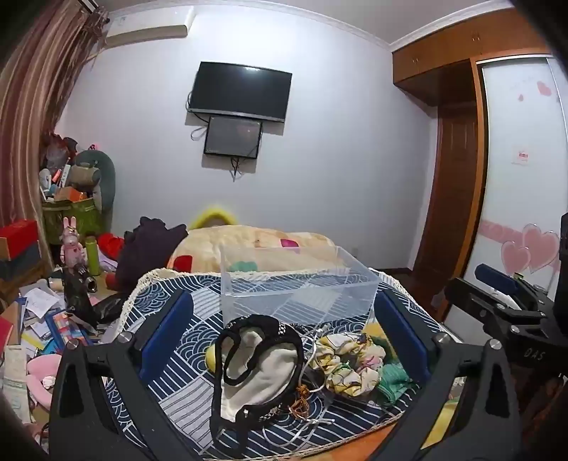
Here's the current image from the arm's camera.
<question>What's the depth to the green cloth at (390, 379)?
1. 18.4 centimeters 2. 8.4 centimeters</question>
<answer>1. 18.4 centimeters</answer>
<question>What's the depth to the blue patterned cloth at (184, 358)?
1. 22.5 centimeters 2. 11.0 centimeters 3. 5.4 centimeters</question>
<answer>1. 22.5 centimeters</answer>
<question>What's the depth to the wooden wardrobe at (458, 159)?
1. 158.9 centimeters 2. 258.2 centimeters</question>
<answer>1. 158.9 centimeters</answer>
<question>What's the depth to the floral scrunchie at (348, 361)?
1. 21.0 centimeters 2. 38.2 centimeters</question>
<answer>1. 21.0 centimeters</answer>
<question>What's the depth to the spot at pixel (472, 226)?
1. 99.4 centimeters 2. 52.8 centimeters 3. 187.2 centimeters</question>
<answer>1. 99.4 centimeters</answer>
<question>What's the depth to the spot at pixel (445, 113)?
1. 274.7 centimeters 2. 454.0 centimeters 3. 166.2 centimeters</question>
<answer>3. 166.2 centimeters</answer>
